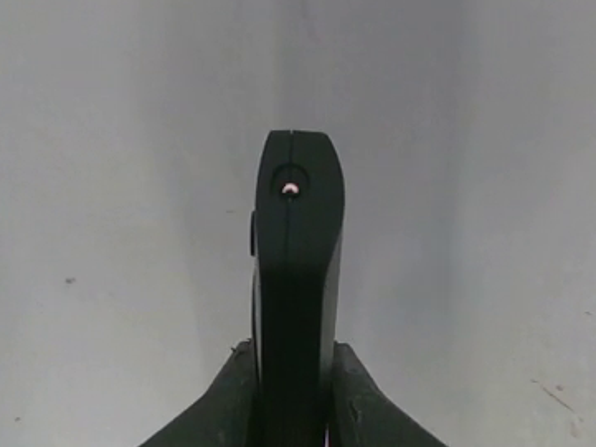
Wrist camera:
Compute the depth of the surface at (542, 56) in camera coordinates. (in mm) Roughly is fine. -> Approx. 139 mm.
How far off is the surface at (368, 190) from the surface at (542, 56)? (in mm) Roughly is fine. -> Approx. 50 mm.
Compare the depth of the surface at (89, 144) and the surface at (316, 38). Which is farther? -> The surface at (89, 144).
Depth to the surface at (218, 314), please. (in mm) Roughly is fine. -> Approx. 190 mm.
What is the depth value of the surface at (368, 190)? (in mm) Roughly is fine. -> Approx. 162 mm.
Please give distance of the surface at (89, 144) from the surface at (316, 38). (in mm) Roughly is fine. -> Approx. 76 mm.
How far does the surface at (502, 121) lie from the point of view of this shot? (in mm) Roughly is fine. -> Approx. 145 mm.
